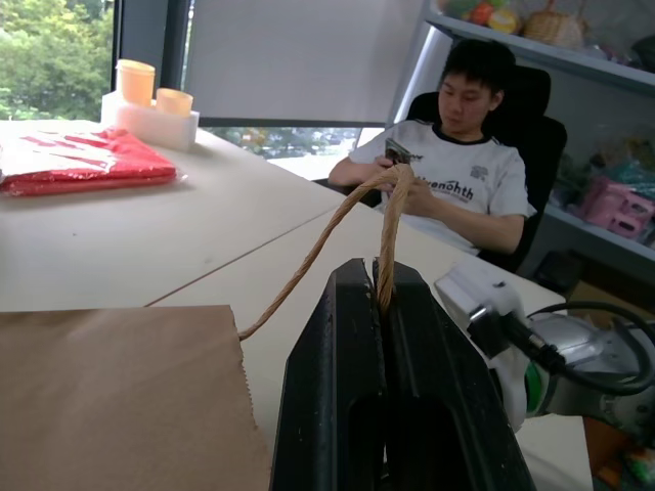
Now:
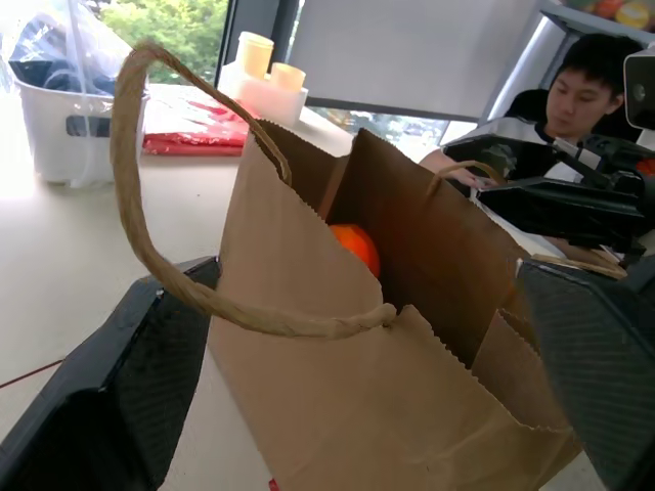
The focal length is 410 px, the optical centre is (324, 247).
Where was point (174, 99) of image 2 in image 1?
[47, 135]
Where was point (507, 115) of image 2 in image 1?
[407, 118]
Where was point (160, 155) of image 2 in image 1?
[29, 197]
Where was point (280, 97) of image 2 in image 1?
[169, 123]
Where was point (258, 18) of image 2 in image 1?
[147, 43]
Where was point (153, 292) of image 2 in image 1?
on the gripper
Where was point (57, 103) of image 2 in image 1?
out of view
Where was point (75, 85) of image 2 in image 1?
out of view
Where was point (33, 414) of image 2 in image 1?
on the gripper
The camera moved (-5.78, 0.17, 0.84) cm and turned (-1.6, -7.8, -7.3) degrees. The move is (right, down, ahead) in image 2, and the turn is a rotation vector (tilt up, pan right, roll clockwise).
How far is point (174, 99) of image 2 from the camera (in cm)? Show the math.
Same point in image 1: (47, 135)
Lens distortion: small
With the camera's turn undone = (47, 135) rotated by (1.6, 7.8, 7.3) degrees = (135, 103)
Disparity in x = 135 - 174 = -39 px
Pixels from centre = 135 - 324 = -189 px
Depth = (focal length × move right - pixels from centre × move ahead) / disparity = (410 × (-5.78) - (-189) × 0.84) / (-39) = (-2369.8 - (-158.76)) / (-39) = -2211.04 / (-39) = 56.7 cm
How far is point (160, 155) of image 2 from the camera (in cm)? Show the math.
Same point in image 1: (29, 197)
Lens distortion: small
With the camera's turn undone = (29, 197) rotated by (1.6, 7.8, 7.3) degrees = (114, 159)
Disparity in x = 114 - 160 = -46 px
Pixels from centre = 114 - 324 = -210 px
Depth = (focal length × move right - pixels from centre × move ahead) / disparity = (410 × (-5.78) - (-210) × 0.84) / (-46) = (-2369.8 - (-176.4)) / (-46) = -2193.4 / (-46) = 47.7 cm
